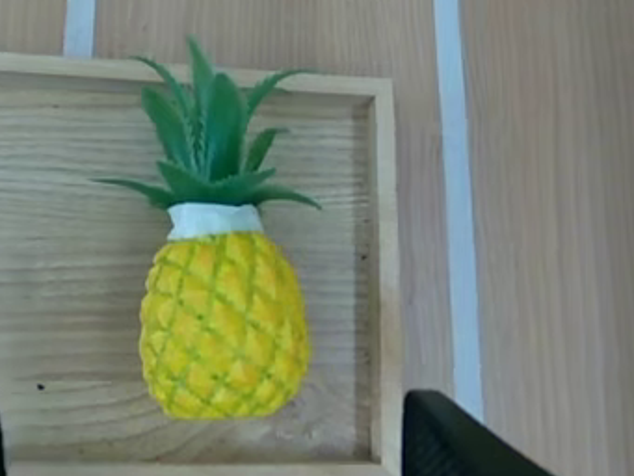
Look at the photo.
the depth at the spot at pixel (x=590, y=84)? The camera is 0.340 m from the spot at pixel (x=590, y=84).
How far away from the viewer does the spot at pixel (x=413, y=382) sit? Close to 0.298 m.
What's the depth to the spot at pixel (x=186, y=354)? The camera is 0.223 m from the spot at pixel (x=186, y=354).
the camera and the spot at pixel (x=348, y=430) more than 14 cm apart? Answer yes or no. Yes
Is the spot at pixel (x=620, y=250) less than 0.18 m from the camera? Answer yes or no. No
